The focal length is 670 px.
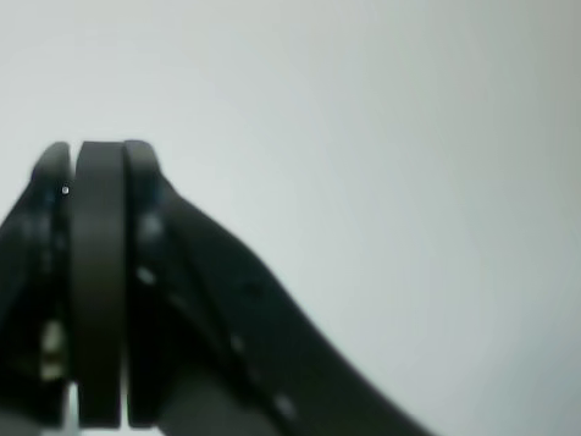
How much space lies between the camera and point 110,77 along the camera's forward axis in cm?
24.7

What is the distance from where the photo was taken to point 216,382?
0.075 metres

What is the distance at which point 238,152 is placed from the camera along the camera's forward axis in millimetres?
251

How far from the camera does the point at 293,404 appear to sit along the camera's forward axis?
6.6 cm

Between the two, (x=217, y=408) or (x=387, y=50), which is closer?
(x=217, y=408)

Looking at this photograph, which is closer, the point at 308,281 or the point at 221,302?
the point at 221,302

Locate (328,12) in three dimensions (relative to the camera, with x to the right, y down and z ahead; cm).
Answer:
(1.4, -8.3, 28.3)

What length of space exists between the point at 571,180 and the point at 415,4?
9.3cm

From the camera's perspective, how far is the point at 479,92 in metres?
0.286

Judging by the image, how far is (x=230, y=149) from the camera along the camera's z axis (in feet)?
0.821

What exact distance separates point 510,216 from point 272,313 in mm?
208

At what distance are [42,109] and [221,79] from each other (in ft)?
0.228

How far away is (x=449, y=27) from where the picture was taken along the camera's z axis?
294 mm

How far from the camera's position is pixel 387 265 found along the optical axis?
0.252 meters

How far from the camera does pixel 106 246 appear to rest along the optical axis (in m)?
0.090

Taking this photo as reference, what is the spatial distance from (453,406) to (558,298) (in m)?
0.059

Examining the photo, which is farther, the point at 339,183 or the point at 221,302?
the point at 339,183

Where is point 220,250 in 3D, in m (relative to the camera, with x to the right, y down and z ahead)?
(-0.010, 0.004, 0.090)

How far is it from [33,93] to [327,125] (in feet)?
0.368

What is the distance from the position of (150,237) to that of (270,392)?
33mm

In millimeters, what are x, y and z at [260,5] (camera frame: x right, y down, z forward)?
(-14, -86, 276)
